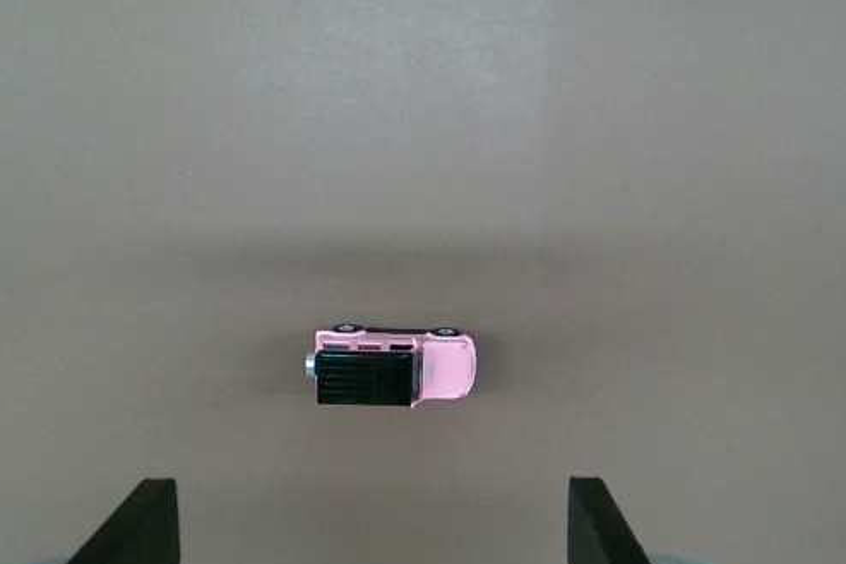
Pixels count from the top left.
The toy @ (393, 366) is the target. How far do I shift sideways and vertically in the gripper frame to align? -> left by 0.007m, down by 0.057m
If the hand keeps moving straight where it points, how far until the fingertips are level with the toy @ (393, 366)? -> approx. 0.318m
